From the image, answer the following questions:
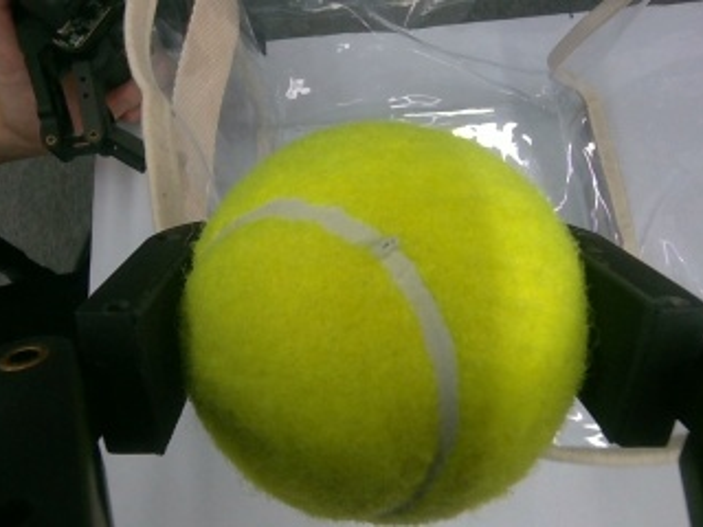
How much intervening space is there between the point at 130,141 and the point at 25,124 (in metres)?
0.094

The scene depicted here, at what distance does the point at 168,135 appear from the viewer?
146 millimetres

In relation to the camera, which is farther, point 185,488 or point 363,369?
point 185,488

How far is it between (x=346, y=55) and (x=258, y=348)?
1.132 ft

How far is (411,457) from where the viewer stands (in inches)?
2.63

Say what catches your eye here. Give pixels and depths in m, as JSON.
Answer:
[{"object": "yellow tennis ball", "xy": [381, 319], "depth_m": 0.066}]

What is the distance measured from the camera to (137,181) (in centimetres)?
36.4

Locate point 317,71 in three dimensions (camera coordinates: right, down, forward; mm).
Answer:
(-27, -150, 370)

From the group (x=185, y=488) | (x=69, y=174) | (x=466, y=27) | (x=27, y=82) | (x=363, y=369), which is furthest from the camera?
(x=69, y=174)

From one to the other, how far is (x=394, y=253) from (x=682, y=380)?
50 mm

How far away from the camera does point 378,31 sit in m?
0.370

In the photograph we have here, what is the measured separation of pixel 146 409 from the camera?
7.3 centimetres

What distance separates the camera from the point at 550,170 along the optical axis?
345 mm

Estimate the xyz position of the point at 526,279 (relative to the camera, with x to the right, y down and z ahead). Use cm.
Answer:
(2.5, 0.2, 7.0)

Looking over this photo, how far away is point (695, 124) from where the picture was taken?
33.8 cm

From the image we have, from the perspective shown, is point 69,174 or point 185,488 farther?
point 69,174

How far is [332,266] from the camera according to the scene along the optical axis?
6.8 centimetres

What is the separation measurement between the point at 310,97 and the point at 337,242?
32.9 centimetres
